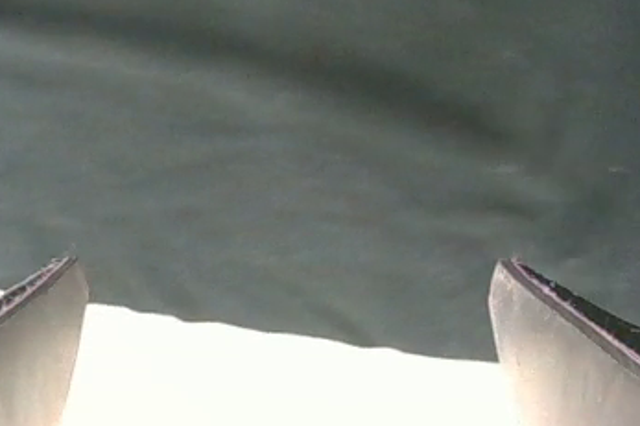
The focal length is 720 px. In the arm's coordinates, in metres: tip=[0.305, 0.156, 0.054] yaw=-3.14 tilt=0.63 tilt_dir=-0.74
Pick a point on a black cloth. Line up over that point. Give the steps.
Black cloth: pixel (292, 30)
Where the gripper would land: (368, 193)
Error right in the picture ≈ -0.021 m
Error up in the picture ≈ 0.040 m
Picture right, in the arm's axes = (cos(yaw), sin(yaw)) = (cos(-3.14), sin(-3.14)) = (-1.000, -0.002)
Picture up, in the arm's axes = (-sin(yaw), cos(yaw)) = (0.002, -1.000)
Move = error right · picture right + error up · picture up = -0.021 · (-1.000, -0.002) + 0.040 · (0.002, -1.000) = (0.021, -0.040) m
Target = tip + move = (0.305, 0.156) + (0.021, -0.040) = (0.326, 0.116) m
Distance to move = √(0.021² + (-0.040)²) = 0.045 m
Lined up to begin with (within 0.02 m)? 0.045 ≥ 0.02, so no
